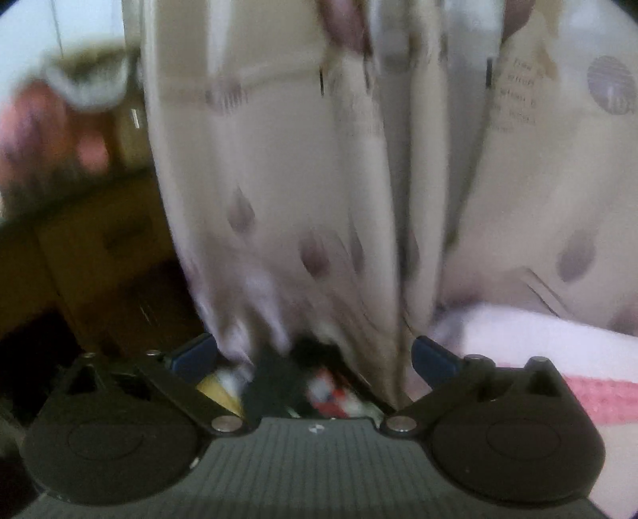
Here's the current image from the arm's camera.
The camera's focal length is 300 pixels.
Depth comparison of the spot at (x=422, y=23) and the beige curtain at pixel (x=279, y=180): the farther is the beige curtain at pixel (x=279, y=180).
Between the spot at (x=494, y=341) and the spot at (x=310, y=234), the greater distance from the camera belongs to the spot at (x=310, y=234).
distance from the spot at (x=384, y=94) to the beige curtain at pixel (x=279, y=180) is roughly 0.240 meters
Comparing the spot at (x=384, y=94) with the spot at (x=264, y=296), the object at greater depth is the spot at (x=264, y=296).
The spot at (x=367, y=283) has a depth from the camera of 0.371 meters.
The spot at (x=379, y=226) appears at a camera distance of 0.314 meters.
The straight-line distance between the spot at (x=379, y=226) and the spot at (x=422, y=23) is 0.220 meters.
